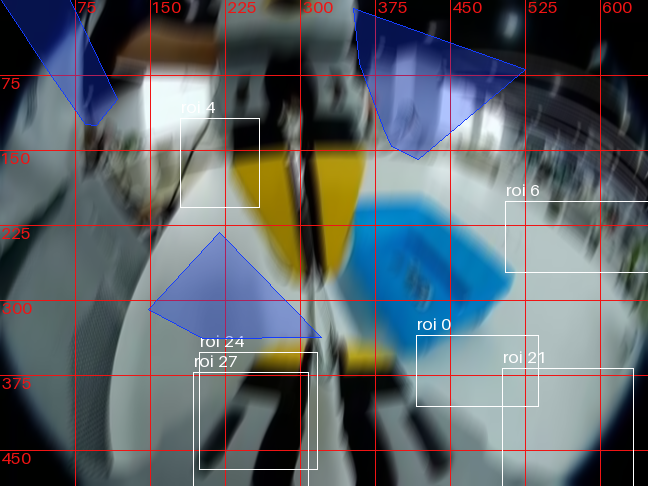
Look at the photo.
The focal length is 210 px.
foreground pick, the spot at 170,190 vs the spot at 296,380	The spot at 296,380
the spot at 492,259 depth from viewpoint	0.162 meters
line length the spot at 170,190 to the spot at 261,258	3.351 meters
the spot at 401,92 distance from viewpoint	3.245 meters
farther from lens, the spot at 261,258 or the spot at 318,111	The spot at 261,258
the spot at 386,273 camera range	0.158 meters
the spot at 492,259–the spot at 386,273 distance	0.117 meters
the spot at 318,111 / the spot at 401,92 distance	4.638 meters
